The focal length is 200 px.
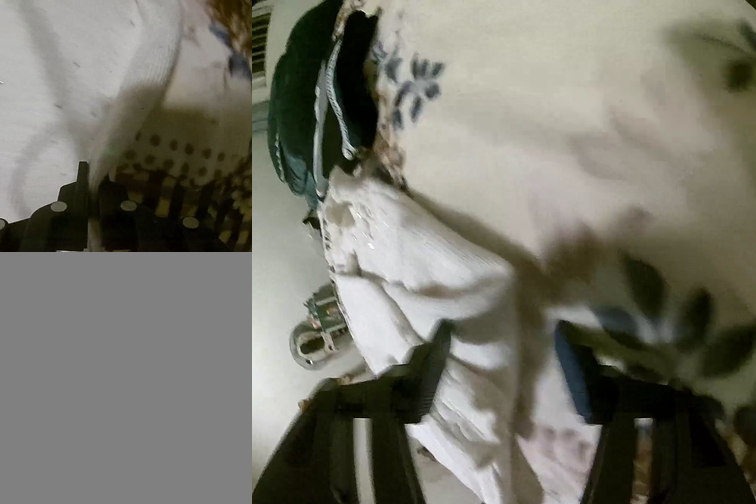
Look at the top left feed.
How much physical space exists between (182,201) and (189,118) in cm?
7.9

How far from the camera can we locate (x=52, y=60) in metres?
0.167

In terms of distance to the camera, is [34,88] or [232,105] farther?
[232,105]

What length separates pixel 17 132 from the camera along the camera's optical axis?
162 mm

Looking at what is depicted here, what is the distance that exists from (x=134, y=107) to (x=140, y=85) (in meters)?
0.020

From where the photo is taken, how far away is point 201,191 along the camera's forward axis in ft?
0.597

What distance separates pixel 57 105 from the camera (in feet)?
0.532

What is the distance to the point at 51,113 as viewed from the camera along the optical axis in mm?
161

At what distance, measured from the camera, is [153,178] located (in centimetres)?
17.7

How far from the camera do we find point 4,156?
15.9 cm

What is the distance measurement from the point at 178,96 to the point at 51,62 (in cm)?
12.4

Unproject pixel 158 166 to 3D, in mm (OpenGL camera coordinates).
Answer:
(30, -37, -180)

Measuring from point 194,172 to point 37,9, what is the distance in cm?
23.7

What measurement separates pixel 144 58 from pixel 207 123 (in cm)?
9.0

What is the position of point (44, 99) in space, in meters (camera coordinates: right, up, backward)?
(-0.070, 0.023, -0.162)

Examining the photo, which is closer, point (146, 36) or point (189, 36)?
point (146, 36)

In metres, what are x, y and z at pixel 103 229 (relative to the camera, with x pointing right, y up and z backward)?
(-0.007, -0.040, -0.069)

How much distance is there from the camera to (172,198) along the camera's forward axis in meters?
0.175

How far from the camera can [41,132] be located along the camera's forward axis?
0.519 feet

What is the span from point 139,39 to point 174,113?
7.5 centimetres
